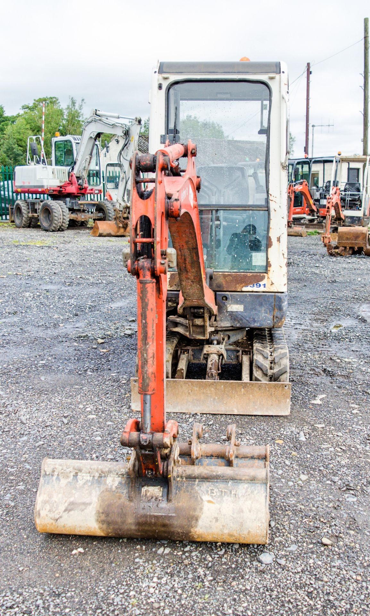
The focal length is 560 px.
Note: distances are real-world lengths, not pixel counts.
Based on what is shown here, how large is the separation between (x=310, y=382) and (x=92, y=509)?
293 centimetres

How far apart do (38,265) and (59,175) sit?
8.98 metres

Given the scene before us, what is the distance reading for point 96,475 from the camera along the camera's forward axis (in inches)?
114

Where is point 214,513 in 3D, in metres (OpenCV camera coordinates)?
(0.14, 1.01, 2.73)

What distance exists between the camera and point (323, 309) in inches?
339

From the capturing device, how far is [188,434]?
4.05 meters

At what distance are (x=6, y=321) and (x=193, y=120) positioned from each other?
401 centimetres

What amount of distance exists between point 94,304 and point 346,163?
48.4 ft

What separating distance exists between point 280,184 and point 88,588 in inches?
127

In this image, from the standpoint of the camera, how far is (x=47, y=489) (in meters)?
2.86

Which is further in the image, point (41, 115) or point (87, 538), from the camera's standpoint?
point (41, 115)

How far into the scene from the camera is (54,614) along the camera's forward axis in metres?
2.38

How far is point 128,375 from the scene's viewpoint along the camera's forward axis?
17.3 ft

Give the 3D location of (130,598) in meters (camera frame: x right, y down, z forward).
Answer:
(-0.24, 1.29, 2.48)

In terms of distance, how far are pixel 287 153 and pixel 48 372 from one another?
9.82 feet

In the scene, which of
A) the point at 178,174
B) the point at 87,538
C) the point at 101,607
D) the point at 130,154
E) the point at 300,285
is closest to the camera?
the point at 101,607

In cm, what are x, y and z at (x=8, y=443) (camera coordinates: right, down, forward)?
(-124, 95, 391)

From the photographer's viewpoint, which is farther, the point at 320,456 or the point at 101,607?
the point at 320,456

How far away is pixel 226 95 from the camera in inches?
183

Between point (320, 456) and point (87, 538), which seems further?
point (320, 456)

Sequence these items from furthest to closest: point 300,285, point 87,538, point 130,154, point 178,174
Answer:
point 130,154
point 300,285
point 178,174
point 87,538

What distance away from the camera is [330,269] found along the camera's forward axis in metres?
12.9

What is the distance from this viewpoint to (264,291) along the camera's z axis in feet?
14.9
